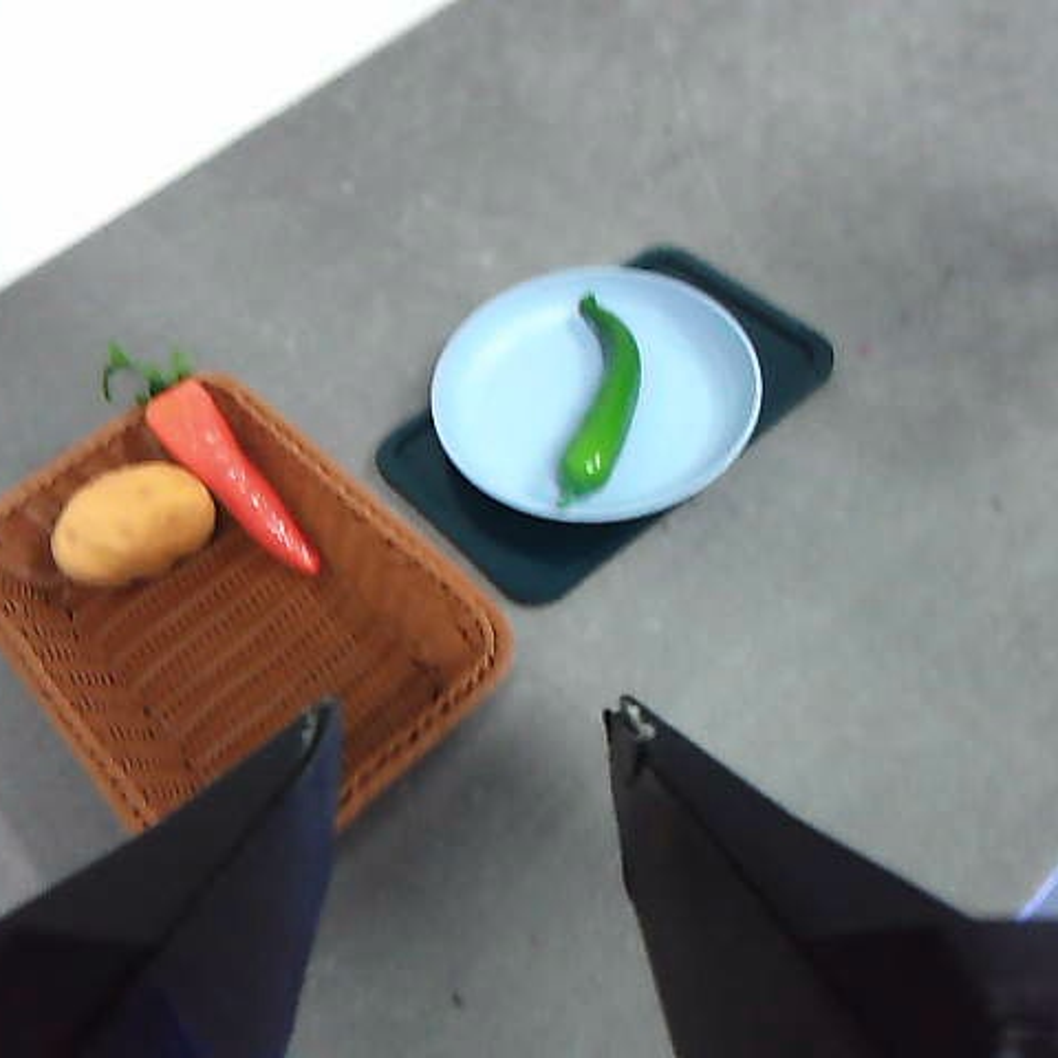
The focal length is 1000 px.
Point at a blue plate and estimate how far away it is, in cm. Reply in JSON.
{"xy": [516, 375], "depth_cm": 66.3}
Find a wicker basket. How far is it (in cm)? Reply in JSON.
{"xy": [164, 677], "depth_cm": 55.9}
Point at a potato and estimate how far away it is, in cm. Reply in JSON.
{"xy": [139, 516], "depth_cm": 55.6}
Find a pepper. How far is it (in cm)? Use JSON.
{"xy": [589, 457], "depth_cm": 59.1}
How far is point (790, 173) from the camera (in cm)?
73.8
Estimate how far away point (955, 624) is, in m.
0.528
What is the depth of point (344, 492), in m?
0.551
